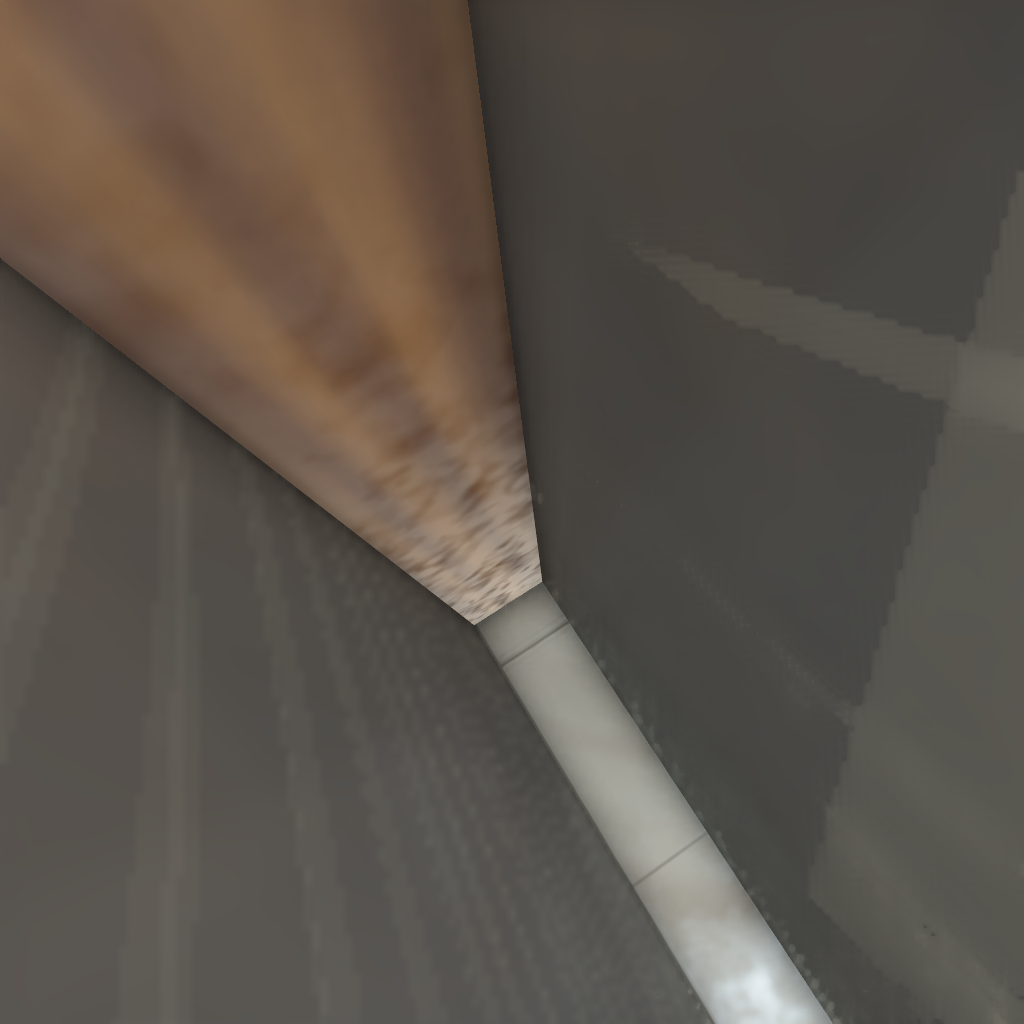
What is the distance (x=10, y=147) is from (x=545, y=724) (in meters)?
0.765

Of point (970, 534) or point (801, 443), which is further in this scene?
point (801, 443)

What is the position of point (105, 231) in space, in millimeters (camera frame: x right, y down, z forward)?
(-94, -65, 126)

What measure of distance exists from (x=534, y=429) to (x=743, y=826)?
358mm

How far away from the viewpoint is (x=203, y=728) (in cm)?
9.1

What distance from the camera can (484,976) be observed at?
13.7cm

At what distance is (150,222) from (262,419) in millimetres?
83

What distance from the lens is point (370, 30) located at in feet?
0.401

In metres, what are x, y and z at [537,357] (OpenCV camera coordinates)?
(0.011, -0.065, 0.232)

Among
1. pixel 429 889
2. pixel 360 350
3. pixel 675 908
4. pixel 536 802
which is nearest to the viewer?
pixel 429 889

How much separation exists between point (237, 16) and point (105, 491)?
9.7 centimetres

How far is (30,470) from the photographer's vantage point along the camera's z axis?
0.289 ft

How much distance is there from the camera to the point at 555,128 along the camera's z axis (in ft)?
0.410

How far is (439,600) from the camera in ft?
1.824

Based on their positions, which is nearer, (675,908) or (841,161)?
(841,161)

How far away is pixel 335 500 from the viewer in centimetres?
28.5

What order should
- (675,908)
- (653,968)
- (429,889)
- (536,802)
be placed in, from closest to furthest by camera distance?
(429,889)
(536,802)
(653,968)
(675,908)

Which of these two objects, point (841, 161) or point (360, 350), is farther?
point (360, 350)

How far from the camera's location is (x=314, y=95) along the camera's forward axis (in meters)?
0.127

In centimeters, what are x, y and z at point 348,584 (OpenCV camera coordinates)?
(-7.2, 3.2, 24.0)

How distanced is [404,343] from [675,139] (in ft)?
0.456

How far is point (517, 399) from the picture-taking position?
304 mm

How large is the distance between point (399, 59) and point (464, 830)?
227 millimetres
